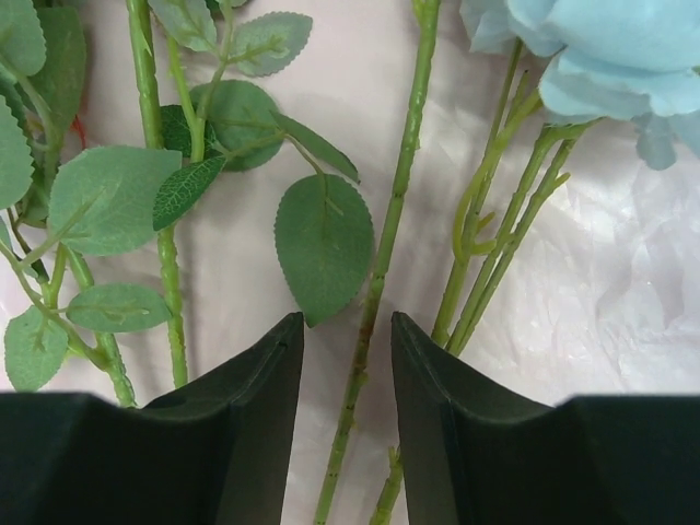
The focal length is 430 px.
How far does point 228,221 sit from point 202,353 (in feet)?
0.172

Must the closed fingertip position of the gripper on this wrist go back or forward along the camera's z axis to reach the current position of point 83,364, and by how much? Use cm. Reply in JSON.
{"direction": "forward", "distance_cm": 2.2}

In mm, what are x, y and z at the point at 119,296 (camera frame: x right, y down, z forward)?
(-80, 10, 147)

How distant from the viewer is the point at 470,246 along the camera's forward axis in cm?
14.4

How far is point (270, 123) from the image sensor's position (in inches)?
5.81

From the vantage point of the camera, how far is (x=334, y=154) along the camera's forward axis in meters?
0.147

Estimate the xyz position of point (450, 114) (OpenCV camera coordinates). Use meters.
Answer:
(0.033, -0.051, 0.143)

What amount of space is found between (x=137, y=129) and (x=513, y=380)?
16.4cm

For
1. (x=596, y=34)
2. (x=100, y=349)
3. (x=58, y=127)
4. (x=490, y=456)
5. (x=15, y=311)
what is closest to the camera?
(x=490, y=456)

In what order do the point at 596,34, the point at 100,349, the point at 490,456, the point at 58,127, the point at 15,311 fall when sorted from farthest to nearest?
the point at 15,311
the point at 100,349
the point at 58,127
the point at 596,34
the point at 490,456

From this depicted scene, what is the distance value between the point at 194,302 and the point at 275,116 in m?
0.075

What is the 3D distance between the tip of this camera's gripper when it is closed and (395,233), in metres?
0.035

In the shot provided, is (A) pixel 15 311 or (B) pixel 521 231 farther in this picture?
(A) pixel 15 311

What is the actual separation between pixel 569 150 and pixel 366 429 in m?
0.120

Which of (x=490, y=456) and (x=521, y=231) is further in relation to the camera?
(x=521, y=231)

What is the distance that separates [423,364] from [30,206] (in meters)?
0.124

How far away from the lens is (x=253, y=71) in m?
0.148

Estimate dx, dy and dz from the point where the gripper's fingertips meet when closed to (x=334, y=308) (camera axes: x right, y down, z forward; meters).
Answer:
(-0.004, -0.005, 0.000)

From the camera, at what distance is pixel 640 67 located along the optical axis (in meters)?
0.081

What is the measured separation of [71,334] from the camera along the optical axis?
0.478ft

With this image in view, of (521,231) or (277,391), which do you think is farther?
(521,231)

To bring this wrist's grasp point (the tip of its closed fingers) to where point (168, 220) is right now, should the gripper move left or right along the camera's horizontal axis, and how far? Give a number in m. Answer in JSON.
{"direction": "left", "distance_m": 0.050}

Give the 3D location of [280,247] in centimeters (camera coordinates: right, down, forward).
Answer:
(-2.5, -0.7, 15.5)

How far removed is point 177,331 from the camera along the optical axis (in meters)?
0.153

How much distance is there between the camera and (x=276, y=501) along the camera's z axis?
97mm

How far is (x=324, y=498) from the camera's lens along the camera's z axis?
0.164 m

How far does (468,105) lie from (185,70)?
0.098 m
